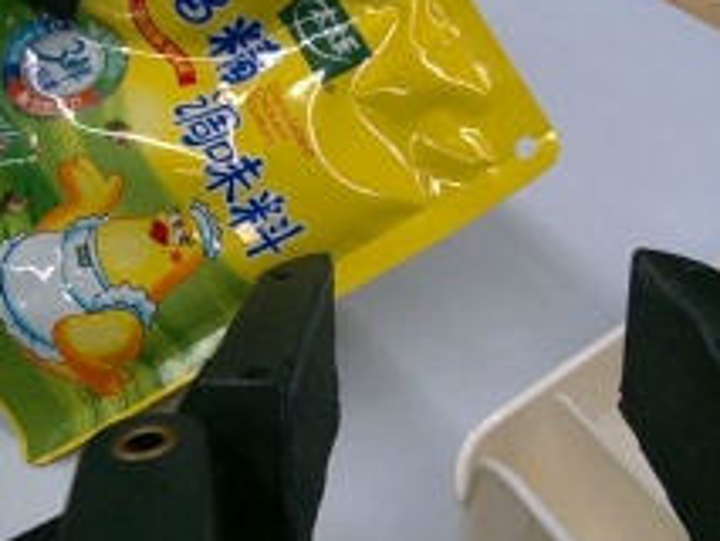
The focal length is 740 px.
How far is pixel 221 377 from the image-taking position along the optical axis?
0.238 ft

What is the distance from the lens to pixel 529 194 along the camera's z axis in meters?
0.34

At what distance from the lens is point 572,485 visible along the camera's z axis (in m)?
0.20

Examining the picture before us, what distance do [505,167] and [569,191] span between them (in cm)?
13.1

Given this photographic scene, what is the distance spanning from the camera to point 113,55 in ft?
0.80

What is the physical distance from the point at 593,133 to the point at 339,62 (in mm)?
188

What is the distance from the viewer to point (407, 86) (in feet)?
0.74

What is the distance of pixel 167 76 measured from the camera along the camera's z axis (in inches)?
9.45

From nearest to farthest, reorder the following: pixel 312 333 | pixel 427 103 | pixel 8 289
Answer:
pixel 312 333 < pixel 427 103 < pixel 8 289

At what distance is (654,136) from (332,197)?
21.5 centimetres

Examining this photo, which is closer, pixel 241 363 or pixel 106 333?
pixel 241 363

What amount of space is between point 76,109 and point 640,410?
21.0 centimetres

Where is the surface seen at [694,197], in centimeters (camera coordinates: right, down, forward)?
(15.9, -3.4, 33.6)

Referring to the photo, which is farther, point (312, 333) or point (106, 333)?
point (106, 333)

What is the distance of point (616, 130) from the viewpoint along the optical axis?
0.37m

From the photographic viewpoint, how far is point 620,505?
18.5 centimetres

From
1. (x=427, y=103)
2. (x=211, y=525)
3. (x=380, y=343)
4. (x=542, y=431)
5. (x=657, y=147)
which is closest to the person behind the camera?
(x=211, y=525)

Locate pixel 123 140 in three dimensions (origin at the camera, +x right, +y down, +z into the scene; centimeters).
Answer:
(-7.5, -4.2, 24.1)

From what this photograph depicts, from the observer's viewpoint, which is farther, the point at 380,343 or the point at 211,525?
the point at 380,343

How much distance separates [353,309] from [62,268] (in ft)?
0.35

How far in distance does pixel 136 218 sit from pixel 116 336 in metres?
0.04

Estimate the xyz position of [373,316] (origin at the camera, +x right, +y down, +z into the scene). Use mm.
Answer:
(6, 18, 293)

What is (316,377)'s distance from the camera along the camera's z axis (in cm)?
8.3
